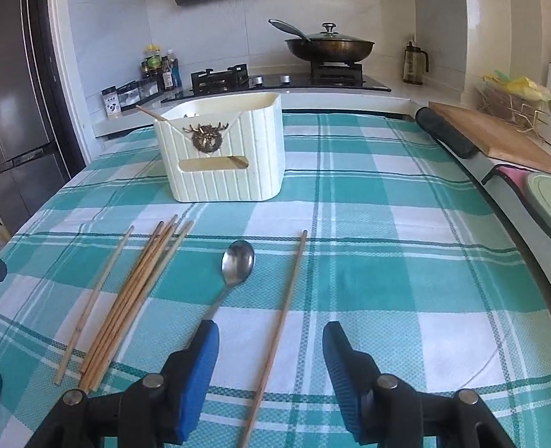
### Please report how much more distance separates the camera from the surface at (x=155, y=253) than from the surface at (x=405, y=397). Tell me briefly.
About 9.1 inches.

### How far off is the surface at (x=216, y=225) from whoever took this picture? Tell me briefly.
I'd say 13.5 inches.

### Using depth, how far is the surface at (x=301, y=331) from the surface at (x=405, y=397)? Tell me briefly.
About 6.1 inches apart.

### In the actual world, the surface at (x=181, y=327) is how far from the surface at (x=216, y=225)? Tell me briefly.
The distance is about 5.8 inches.

### Can you tell me which is farther away, the surface at (x=356, y=247) or the surface at (x=181, y=327)? Tell me briefly.
The surface at (x=356, y=247) is more distant.

